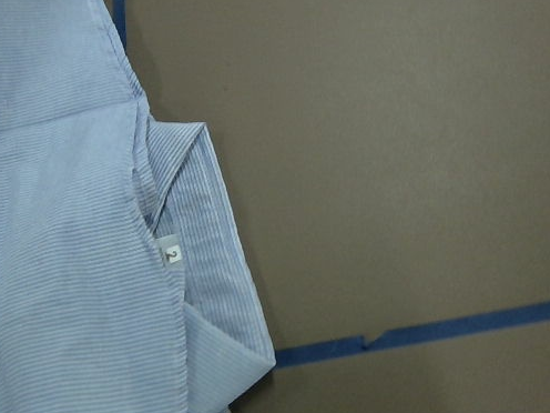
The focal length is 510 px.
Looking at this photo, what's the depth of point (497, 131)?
Roughly 314 millimeters.
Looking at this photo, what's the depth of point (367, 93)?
Roughly 337 millimeters.
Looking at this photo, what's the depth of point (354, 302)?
Roughly 285 millimeters.
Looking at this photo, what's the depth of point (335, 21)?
Roughly 363 millimeters.
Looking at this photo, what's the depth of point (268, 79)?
Roughly 352 millimeters.
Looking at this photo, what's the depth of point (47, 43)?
Roughly 368 millimeters.
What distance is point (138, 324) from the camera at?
Roughly 268 millimeters.
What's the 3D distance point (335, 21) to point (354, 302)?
Roughly 198 millimeters.
